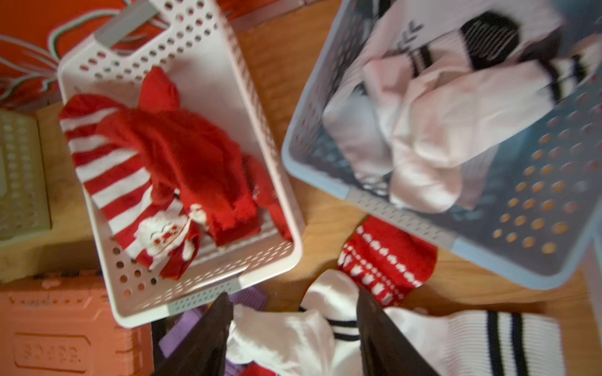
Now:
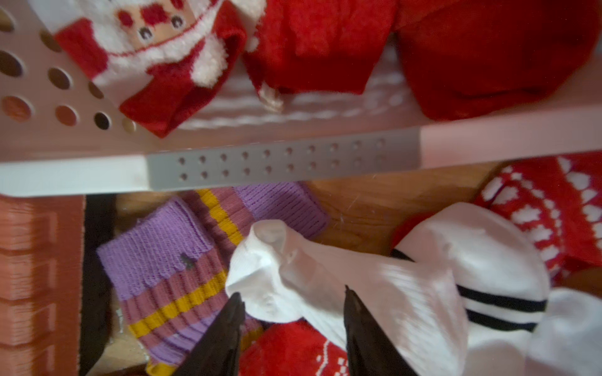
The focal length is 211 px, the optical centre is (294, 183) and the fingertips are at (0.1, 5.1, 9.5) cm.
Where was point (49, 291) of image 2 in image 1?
[140, 369]
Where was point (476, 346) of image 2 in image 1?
[341, 353]
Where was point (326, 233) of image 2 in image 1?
[269, 303]
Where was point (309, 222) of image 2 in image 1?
[257, 301]
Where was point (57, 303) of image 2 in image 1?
[144, 375]
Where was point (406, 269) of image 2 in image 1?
[296, 318]
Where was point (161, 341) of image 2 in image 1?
out of view
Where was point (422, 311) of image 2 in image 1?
[302, 339]
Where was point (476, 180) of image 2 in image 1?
[336, 253]
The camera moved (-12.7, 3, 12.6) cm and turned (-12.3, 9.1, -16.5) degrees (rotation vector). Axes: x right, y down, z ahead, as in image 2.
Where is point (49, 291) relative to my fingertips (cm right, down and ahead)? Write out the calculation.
Match in image 1: (140, 369)
Lens distortion: small, but non-square pixels can throw off triangulation
Depth ≈ 12.2 cm
Right of the camera ≈ -14.2 cm
Down from the camera ≈ 5.9 cm
From the fingertips = (right, down, depth) − fingertips = (-14.2, 5.9, 12.2) − (0.1, 5.1, 9.5) = (-14.3, 0.8, 2.7) cm
Between the fingers? no
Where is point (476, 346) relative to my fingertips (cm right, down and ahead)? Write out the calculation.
Match in image 1: (341, 353)
Lens distortion: small
Without the rotation = (341, 353) rotated by (12.3, -9.1, 16.5) degrees = (266, 289)
Shift in x = 266 − 476 = -210 px
Pixels from centre = 266 − 294 = -28 px
Depth = (focal length × move right − pixels from centre × move ahead) / shift = (211 × (-12.7) − (-28) × 12.6) / (-210) = (-2679.7 − (-352.8)) / (-210) = -2326.9 / (-210) = 11.1 cm
Right of the camera ≈ 9.6 cm
Down from the camera ≈ 8.0 cm
From the fingertips = (right, down, depth) − fingertips = (9.6, 8.0, 11.1) − (0.1, 5.1, 9.5) = (9.5, 2.9, 1.6) cm
Between the fingers? no
